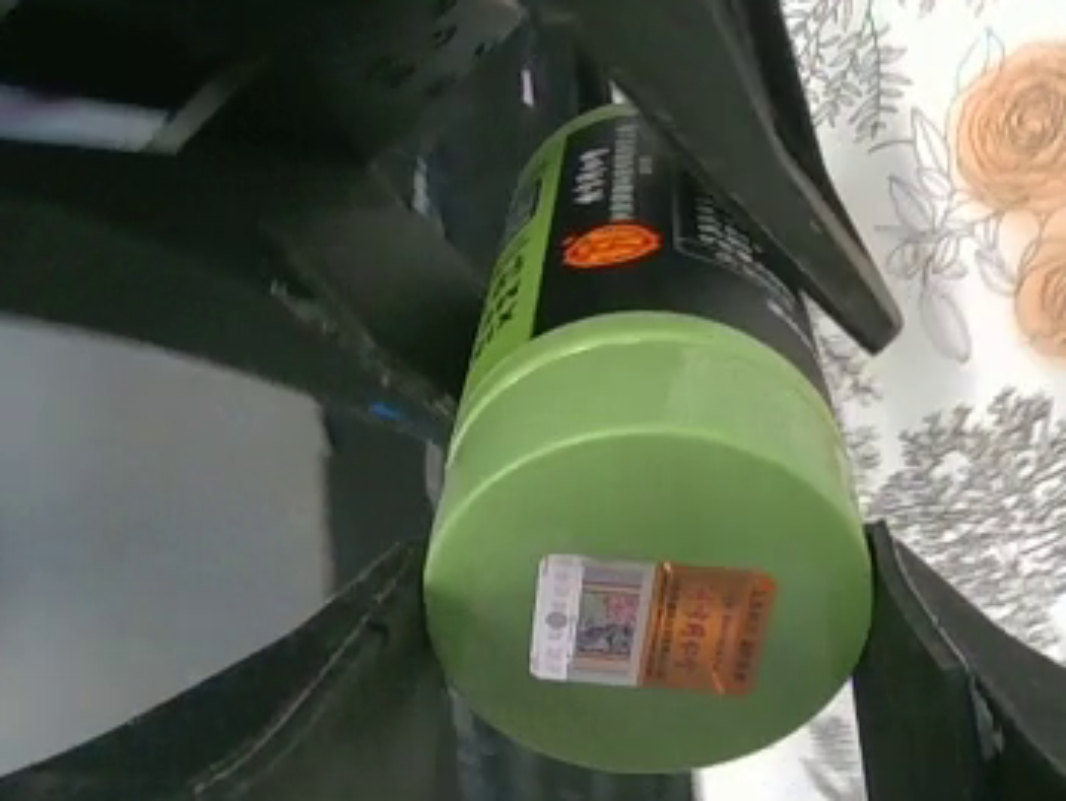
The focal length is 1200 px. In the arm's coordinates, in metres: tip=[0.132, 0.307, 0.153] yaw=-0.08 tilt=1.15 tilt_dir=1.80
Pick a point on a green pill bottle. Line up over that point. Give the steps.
Green pill bottle: pixel (647, 555)
Spot straight below the gripper: (654, 563)
Gap right in the picture: about 0.014 m
Gap up in the picture: about 0.000 m
Picture right, in the arm's axes = (cos(yaw), sin(yaw)) = (cos(-0.08), sin(-0.08)) = (0.997, -0.080)
Picture up, in the arm's axes = (-sin(yaw), cos(yaw)) = (0.080, 0.997)
Move = gap right * picture right + gap up * picture up = 0.014 * (0.997, -0.080) + 0.000 * (0.080, 0.997) = (0.014, -0.001) m
New position = tip + move = (0.132, 0.307) + (0.014, -0.001) = (0.146, 0.306) m
Distance to move = sqrt(0.014^2 + (-0.001)^2) = 0.014 m
Lined up already (within 0.02 m)? 0.014 < 0.02, so yes
